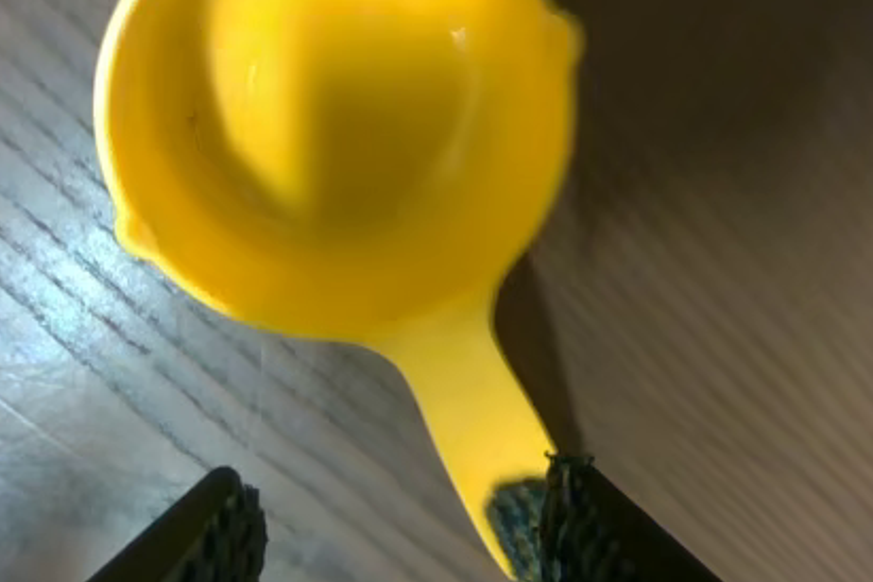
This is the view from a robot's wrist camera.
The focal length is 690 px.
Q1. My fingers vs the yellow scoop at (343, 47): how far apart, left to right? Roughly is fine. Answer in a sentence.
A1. The horizontal offset in the image from the tool tip to the yellow scoop at (343, 47) is 1cm left.

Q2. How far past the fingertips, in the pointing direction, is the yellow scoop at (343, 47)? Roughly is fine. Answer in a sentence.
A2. The fingertips would come level with the yellow scoop at (343, 47) after a forward move of 5cm.

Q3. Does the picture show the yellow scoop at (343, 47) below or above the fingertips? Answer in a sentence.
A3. In the picture, the yellow scoop at (343, 47) is above the fingertips.

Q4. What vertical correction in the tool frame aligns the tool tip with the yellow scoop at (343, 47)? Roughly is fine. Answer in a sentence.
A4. According to the wrist camera, the yellow scoop at (343, 47) sits relative to the claw's center line at 5cm up.

